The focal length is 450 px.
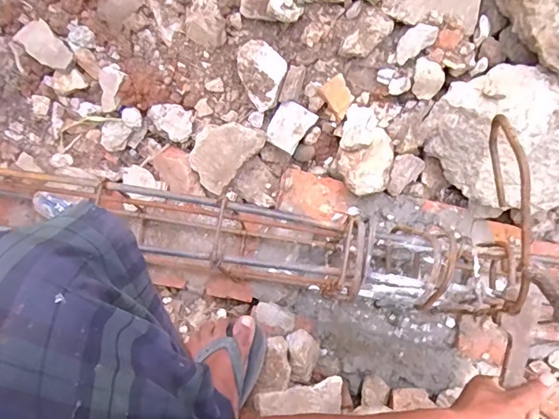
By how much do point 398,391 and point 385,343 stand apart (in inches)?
2.82

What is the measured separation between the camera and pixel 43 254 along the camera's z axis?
27.4 cm

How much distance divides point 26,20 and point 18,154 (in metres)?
0.207

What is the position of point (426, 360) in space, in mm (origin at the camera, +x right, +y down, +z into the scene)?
(223, 232, 679)

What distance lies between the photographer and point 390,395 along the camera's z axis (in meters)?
0.647

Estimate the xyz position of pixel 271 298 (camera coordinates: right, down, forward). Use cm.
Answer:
(-1.4, 14.4, 71.6)

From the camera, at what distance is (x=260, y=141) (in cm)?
70.0

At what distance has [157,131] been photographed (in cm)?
75.9

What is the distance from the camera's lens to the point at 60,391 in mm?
260

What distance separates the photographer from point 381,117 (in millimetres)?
725

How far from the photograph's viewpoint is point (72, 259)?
11.19 inches

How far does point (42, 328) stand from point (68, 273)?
37mm

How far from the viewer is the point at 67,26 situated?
2.256ft

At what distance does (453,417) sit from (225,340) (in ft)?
1.023

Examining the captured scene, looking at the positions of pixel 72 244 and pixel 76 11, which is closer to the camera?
pixel 72 244

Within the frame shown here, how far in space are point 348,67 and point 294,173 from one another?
7.26 inches

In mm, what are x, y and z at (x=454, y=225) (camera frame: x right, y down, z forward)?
(282, 27, 731)

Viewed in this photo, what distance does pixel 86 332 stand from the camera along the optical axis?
267mm

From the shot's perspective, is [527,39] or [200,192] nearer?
[527,39]

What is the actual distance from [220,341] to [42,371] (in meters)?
0.391

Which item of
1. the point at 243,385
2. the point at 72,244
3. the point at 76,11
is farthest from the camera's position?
the point at 76,11

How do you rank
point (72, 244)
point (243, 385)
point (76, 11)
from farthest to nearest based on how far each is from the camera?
1. point (76, 11)
2. point (243, 385)
3. point (72, 244)

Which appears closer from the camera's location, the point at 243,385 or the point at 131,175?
the point at 243,385
